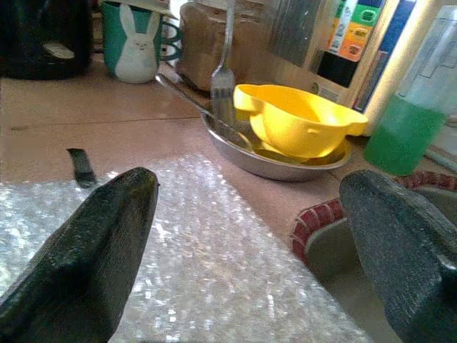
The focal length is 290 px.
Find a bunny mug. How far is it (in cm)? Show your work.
Pixel: (133, 39)
Endpoints: (103, 42), (173, 42)
Apparent size = 173 - 103 = 70 px
True size ≈ 9.6 cm
Distance = focal length * true size / apparent size = 290 * 9.6 / 70 = 39.8 cm
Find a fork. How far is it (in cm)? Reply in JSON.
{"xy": [223, 78], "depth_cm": 27.8}
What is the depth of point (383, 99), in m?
0.337
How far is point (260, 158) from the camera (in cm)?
24.9
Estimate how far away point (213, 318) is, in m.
0.130
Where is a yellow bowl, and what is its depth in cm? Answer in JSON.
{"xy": [297, 121], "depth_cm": 25.9}
